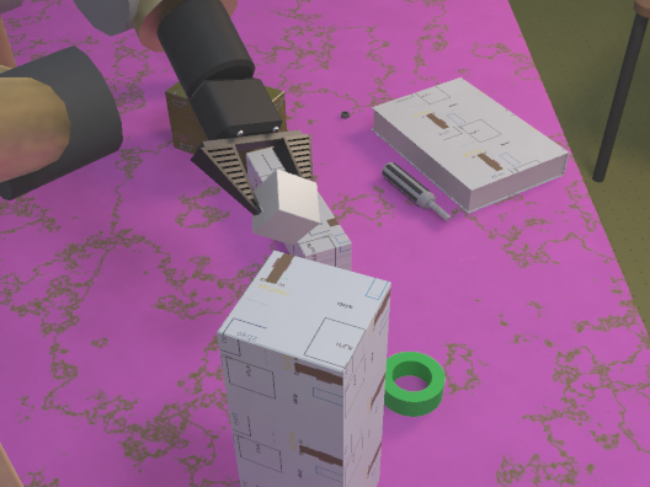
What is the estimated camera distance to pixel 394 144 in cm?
91.6

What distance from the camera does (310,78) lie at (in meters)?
1.04

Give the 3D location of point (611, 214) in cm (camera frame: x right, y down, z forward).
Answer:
(67.0, -6.7, 192.4)

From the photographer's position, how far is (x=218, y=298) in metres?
0.74

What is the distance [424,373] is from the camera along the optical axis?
65.9 cm

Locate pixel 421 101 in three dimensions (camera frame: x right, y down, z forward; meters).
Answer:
(0.111, -0.164, 0.937)

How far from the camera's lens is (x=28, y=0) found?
124.6 cm

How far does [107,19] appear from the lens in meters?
0.59

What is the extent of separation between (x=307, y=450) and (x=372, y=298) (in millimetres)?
101

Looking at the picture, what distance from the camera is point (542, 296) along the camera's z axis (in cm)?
73.7

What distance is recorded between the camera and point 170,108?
35.10 inches

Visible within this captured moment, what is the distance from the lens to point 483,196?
0.83m

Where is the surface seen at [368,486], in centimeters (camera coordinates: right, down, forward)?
(3.1, 17.1, 55.8)
